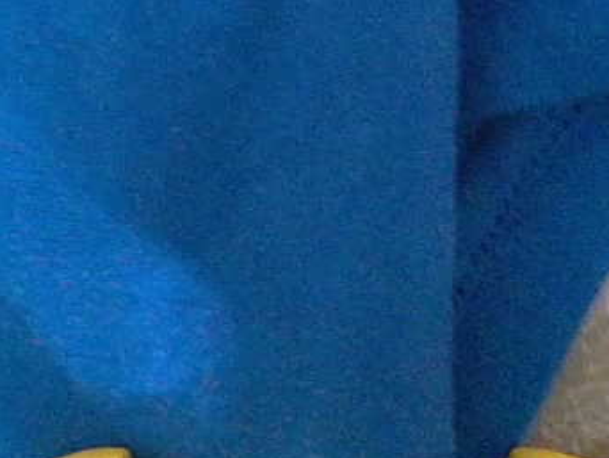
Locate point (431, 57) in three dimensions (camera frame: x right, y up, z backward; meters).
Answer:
(0.015, 0.020, -0.082)

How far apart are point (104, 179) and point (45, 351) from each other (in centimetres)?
2.6

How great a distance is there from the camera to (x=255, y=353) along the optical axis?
93 mm

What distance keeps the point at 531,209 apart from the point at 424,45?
24mm

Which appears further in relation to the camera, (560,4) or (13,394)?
(13,394)

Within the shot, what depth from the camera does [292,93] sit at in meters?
0.087

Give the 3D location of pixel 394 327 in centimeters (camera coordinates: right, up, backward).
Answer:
(1.1, -1.2, -8.9)

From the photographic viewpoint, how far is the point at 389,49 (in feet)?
0.273

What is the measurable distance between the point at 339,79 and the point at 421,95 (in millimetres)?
10

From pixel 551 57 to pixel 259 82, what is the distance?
36mm

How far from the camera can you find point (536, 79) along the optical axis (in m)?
0.081

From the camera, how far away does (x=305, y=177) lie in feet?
0.288

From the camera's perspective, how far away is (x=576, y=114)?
8.3 centimetres

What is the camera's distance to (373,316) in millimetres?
89

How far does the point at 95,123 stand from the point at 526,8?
0.188 feet

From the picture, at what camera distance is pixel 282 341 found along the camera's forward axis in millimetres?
92

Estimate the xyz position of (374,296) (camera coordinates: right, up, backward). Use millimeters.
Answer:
(9, -9, -88)

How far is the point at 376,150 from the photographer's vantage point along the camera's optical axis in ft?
0.280

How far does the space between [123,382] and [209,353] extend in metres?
0.013
